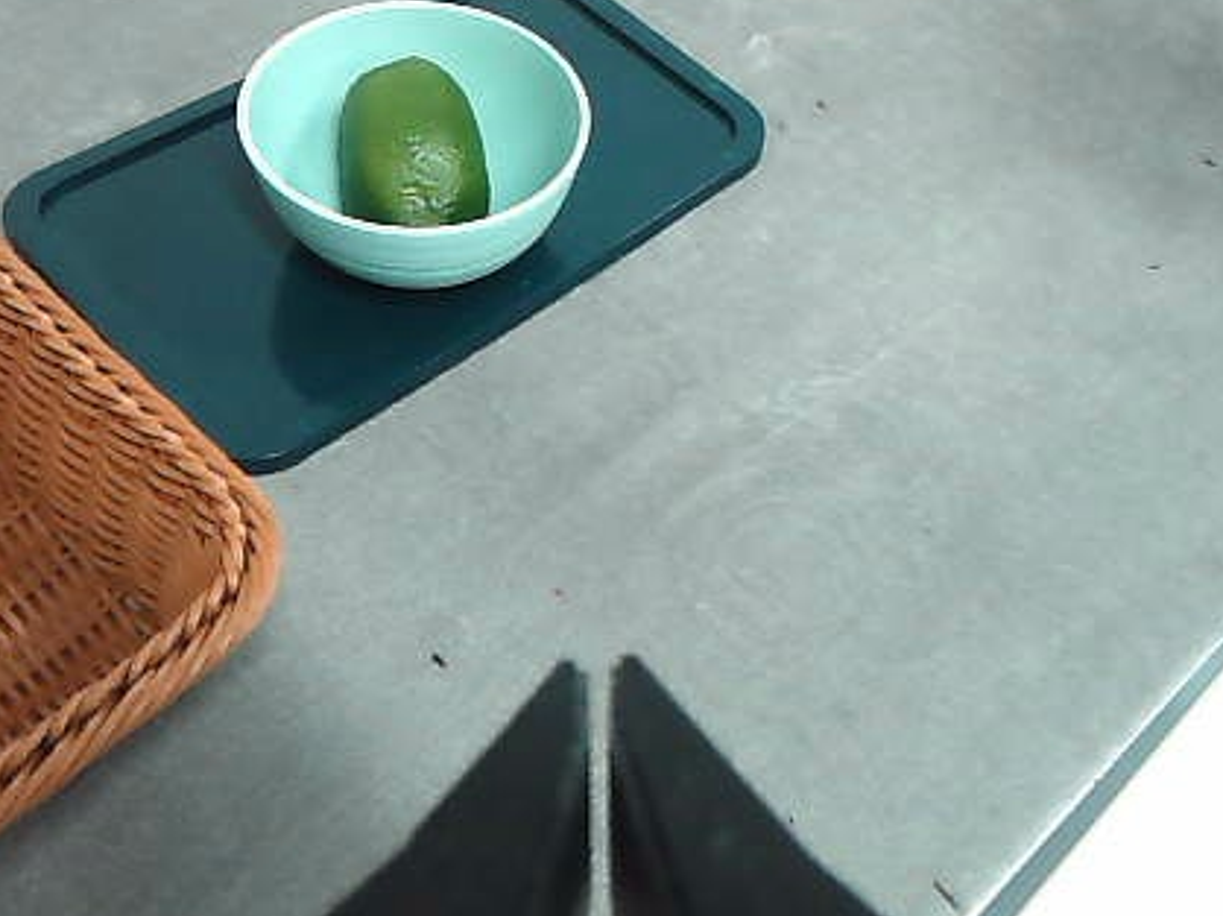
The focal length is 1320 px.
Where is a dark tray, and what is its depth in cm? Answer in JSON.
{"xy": [153, 229], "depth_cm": 49.0}
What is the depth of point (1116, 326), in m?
0.501
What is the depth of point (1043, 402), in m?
0.477
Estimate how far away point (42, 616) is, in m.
0.390
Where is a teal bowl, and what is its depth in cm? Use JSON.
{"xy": [525, 92], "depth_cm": 49.0}
